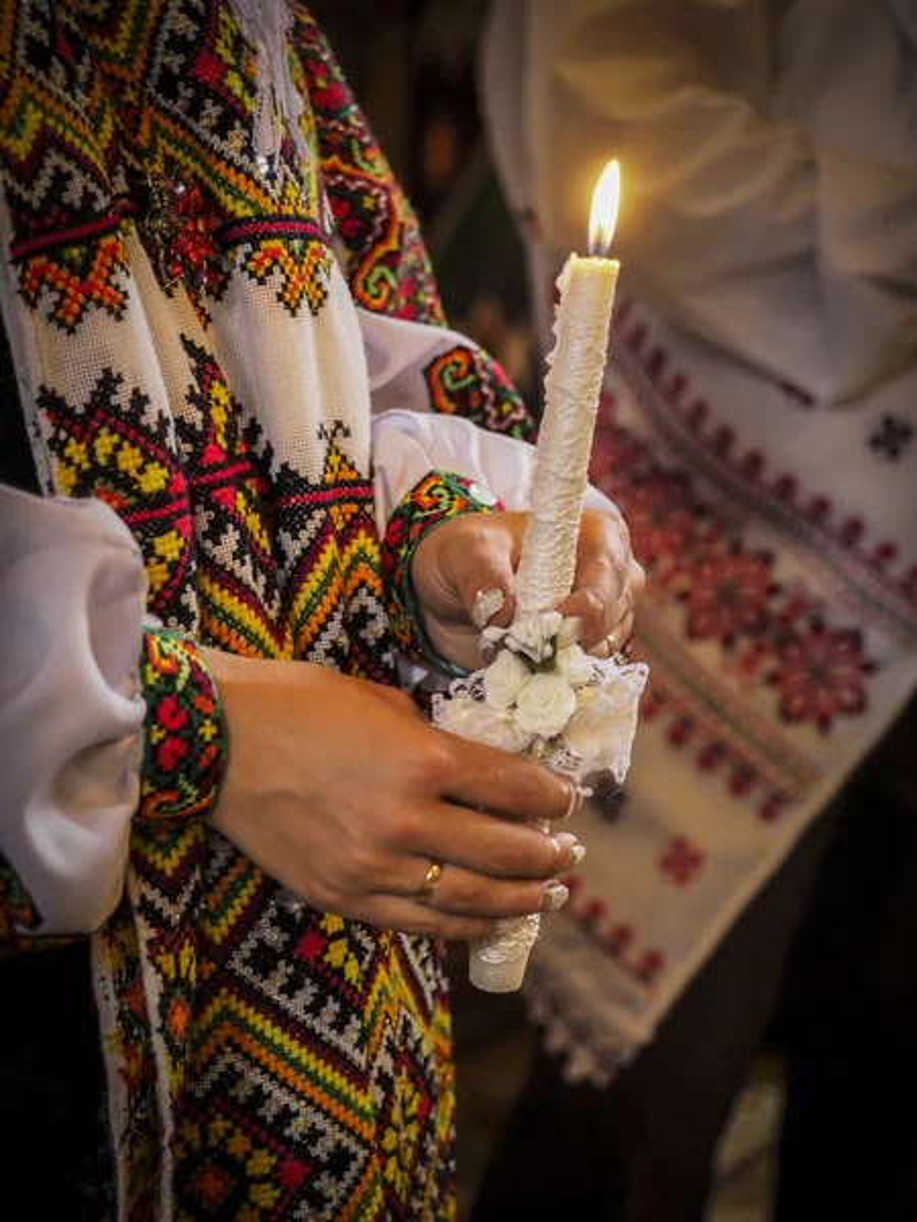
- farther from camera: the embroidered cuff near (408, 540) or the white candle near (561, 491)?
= embroidered cuff
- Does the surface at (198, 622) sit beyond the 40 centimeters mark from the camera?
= Yep.
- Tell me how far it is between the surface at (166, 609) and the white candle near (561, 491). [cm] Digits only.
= 17.4
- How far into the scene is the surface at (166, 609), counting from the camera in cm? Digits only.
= 65.9
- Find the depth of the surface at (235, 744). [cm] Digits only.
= 64.3
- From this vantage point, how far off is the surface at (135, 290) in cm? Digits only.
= 65.1
